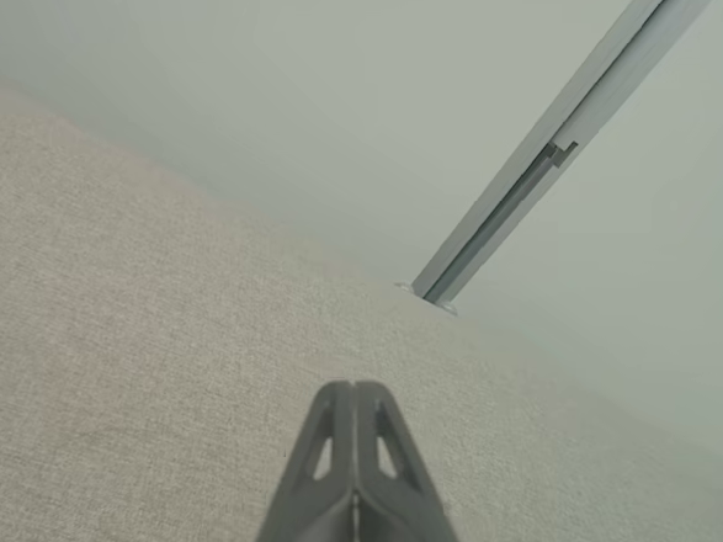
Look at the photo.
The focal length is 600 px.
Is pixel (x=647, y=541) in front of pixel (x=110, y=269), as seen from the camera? no
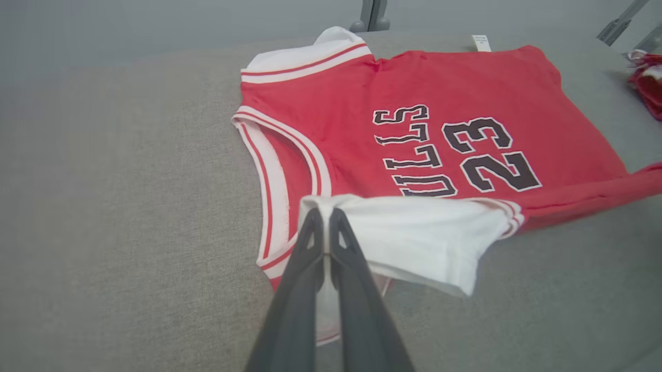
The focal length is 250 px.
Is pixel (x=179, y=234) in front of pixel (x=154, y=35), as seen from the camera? yes
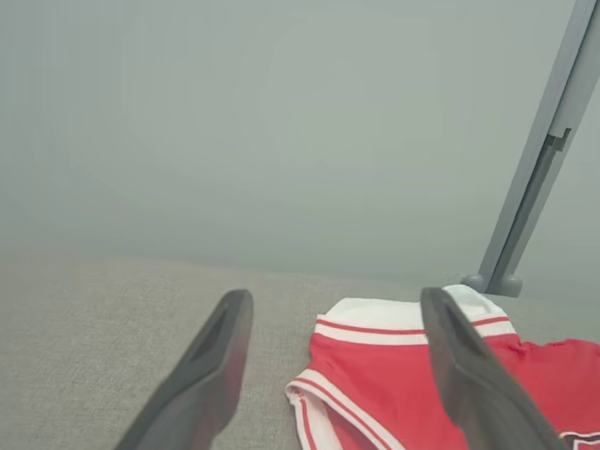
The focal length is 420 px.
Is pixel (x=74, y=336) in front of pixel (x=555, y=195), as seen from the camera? yes
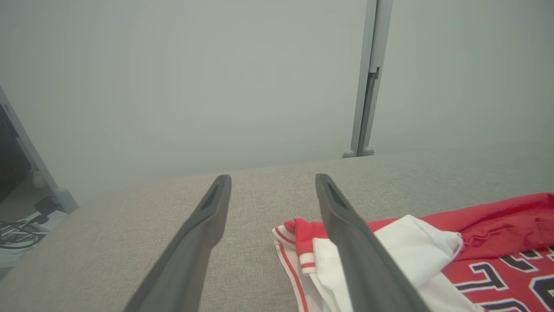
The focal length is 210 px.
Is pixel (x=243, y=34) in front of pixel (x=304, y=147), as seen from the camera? yes
